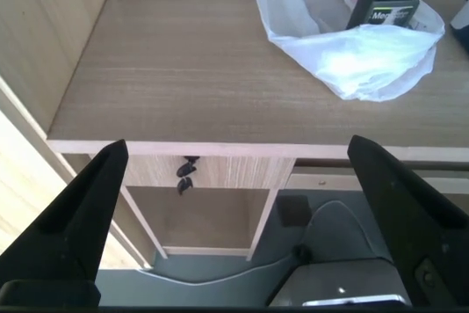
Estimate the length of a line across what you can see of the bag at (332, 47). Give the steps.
Physical span: about 21.9 cm
Edges: (275, 45), (435, 52)
Span in pixels = sqrt((435 - 275)^2 + (52 - 45)^2) = 160 px
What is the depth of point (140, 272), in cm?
95.6
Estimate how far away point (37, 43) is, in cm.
33.7
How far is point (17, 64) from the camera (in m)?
0.304
